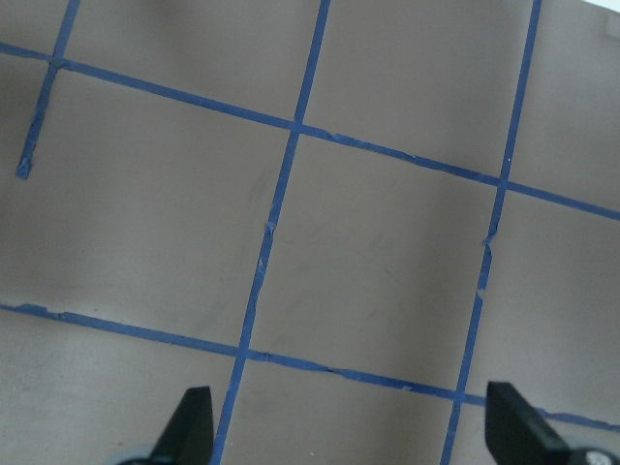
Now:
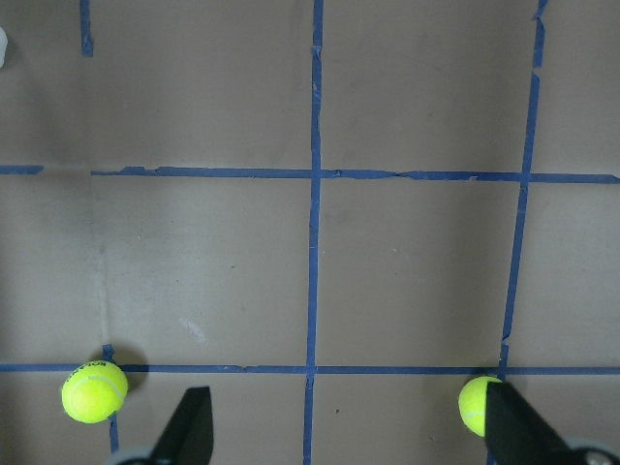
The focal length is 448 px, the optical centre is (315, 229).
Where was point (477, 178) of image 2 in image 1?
[410, 389]
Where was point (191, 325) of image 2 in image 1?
out of view
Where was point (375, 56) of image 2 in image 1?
[328, 245]
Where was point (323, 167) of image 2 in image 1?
[251, 346]
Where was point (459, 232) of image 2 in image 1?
[384, 445]
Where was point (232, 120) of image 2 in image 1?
[164, 278]
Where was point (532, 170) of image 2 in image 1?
[466, 391]
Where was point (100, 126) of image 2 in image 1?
[10, 253]
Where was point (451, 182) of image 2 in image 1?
[384, 388]
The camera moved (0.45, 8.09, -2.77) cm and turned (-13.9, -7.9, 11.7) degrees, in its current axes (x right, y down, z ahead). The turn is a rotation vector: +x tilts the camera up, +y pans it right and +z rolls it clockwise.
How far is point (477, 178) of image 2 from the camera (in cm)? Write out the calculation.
In image 1: (410, 389)
Lens distortion: small
Corrected for the turn = (410, 389) rotated by (13.9, 7.9, -11.7) degrees = (490, 251)
Disparity in y = 251 - 178 = 73 px
Pixels from centre = 251 - 229 = 22 px
Depth = (focal length * move down - pixels from centre * move ahead) / disparity = (448 * 8.09 - 22 * (-2.77)) / 73 = (3624.32 - (-60.94)) / 73 = 3685.26 / 73 = 50.5 cm
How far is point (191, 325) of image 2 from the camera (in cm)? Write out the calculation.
In image 1: out of view, so can't triangulate
Depth by eye ~ 53.9 cm
